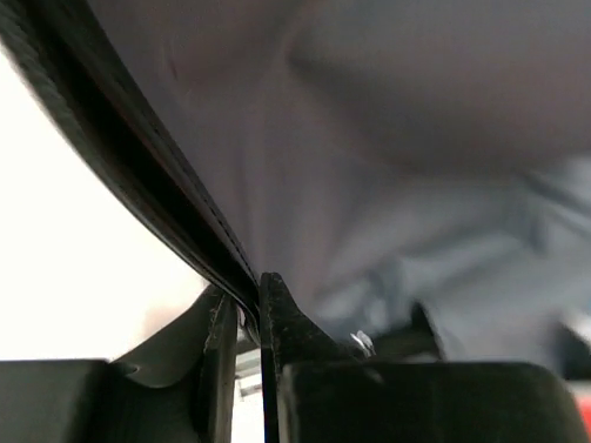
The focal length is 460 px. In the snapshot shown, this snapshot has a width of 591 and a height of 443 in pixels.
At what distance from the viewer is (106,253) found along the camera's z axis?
15.26 inches

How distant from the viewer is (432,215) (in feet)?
1.28

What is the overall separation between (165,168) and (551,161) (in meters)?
0.36

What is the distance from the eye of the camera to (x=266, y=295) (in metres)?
0.12

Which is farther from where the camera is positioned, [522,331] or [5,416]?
[522,331]

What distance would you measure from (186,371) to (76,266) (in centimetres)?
36.0

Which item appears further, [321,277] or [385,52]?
[321,277]

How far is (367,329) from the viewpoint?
1.266 ft

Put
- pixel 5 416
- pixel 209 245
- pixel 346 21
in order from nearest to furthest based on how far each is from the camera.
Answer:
pixel 5 416, pixel 209 245, pixel 346 21

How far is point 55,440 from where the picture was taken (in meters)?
0.03

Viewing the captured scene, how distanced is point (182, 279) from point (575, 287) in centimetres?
33.0

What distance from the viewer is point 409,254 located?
394mm

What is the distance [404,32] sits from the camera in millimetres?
271

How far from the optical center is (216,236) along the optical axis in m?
0.11

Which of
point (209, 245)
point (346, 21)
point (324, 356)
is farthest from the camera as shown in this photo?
point (346, 21)

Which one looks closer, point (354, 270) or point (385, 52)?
point (385, 52)

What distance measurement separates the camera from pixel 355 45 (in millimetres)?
273

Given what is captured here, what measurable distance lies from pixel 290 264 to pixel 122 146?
28.3 cm

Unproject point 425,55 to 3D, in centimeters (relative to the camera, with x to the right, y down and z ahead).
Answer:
(7.8, -9.9, 28.1)

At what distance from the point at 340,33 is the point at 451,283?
22.0 centimetres

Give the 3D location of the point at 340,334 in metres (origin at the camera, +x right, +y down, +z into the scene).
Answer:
(0.036, 0.093, 0.380)

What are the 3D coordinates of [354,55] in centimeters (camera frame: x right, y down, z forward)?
(3.5, -9.9, 27.7)

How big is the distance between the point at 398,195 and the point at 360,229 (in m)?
0.04
